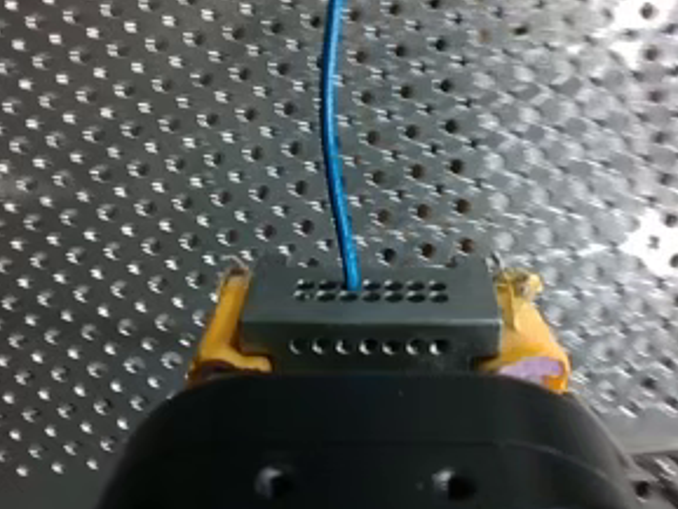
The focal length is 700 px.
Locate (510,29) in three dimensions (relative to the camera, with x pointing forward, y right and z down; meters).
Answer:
(0.347, 0.084, -0.111)

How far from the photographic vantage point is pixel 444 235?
1.181 ft

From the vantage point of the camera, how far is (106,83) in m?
0.369

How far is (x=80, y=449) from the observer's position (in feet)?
1.298

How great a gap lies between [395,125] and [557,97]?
0.266 feet

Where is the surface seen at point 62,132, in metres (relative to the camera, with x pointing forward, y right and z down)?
(0.374, -0.142, -0.063)

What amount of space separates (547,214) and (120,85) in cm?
22.7

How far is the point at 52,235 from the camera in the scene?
0.380 meters

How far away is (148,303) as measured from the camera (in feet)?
1.241

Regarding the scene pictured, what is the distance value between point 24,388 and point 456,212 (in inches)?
9.84

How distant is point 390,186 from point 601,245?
0.366 feet

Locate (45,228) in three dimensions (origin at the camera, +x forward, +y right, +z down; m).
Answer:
(0.378, -0.153, -0.013)

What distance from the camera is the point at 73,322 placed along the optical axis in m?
0.383

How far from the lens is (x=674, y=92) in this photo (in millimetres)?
342

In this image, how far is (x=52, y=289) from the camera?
1.251 feet

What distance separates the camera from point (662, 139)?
1.132ft

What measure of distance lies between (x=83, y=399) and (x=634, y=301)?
0.975ft

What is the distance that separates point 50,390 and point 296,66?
218mm
